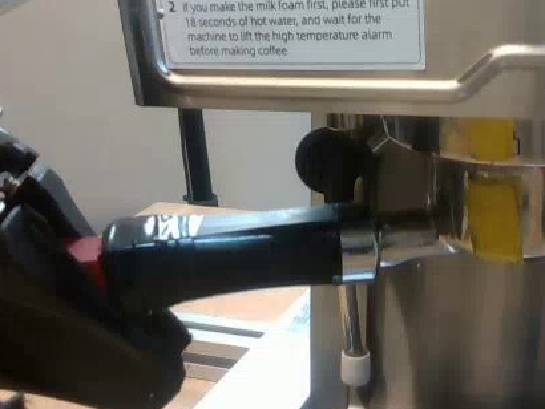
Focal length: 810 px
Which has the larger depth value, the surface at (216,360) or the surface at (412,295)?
The surface at (216,360).
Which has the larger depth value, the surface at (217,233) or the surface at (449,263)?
The surface at (449,263).
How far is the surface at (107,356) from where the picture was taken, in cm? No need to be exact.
Around 25 centimeters.
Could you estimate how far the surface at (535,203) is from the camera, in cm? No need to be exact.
Around 23 centimeters.
